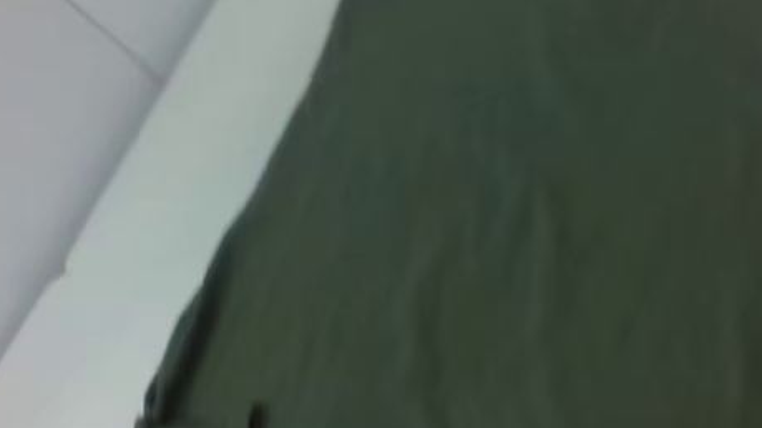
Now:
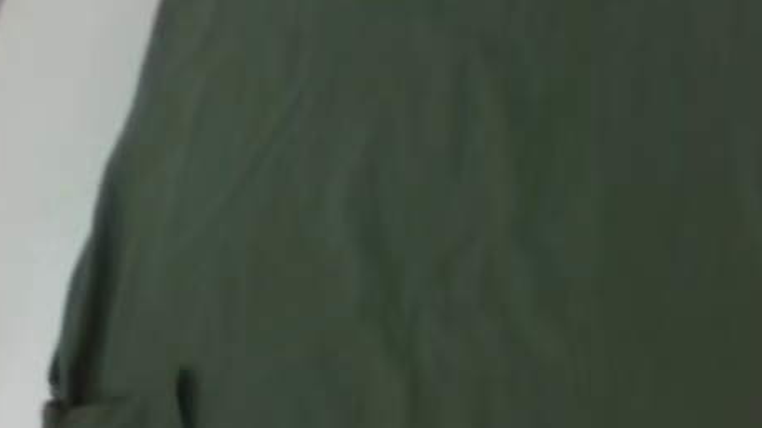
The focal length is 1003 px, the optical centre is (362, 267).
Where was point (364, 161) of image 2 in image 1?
[436, 255]
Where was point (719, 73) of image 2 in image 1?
[723, 223]
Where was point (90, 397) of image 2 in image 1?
[177, 419]
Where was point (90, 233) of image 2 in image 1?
[202, 284]
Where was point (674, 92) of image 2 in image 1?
[687, 232]
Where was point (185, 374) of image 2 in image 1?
[258, 409]
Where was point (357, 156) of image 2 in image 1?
[431, 250]
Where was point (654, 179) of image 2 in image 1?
[659, 298]
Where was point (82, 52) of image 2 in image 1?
[222, 137]
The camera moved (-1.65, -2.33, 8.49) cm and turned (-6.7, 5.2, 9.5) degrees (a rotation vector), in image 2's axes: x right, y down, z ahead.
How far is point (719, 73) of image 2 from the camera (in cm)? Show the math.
Match in image 1: (723, 223)
Lens distortion: small
With the camera's turn undone = (723, 223) rotated by (6.7, -5.2, -9.5) degrees = (607, 56)
Shift in x = 607 - 719 = -112 px
Pixels from centre = 607 - 362 = 245 px
Depth = (focal length * move right - pixels from centre * move ahead) / shift = (1003 * (-1.65) - 245 * 8.49) / (-112) = (-1654.95 - 2080.05) / (-112) = -3735 / (-112) = 33.3 cm
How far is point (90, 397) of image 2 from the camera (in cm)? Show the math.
Match in image 1: (177, 419)
Lens distortion: small
With the camera's turn undone = (177, 419) rotated by (6.7, -5.2, -9.5) degrees = (103, 339)
Shift in y = 339 - 397 = -58 px
Pixels from centre = 339 - 267 = 72 px
Depth = (focal length * move down - pixels from centre * move ahead) / shift = (1003 * (-2.33) - 72 * 8.49) / (-58) = (-2336.99 - 611.28) / (-58) = -2948.27 / (-58) = 50.8 cm
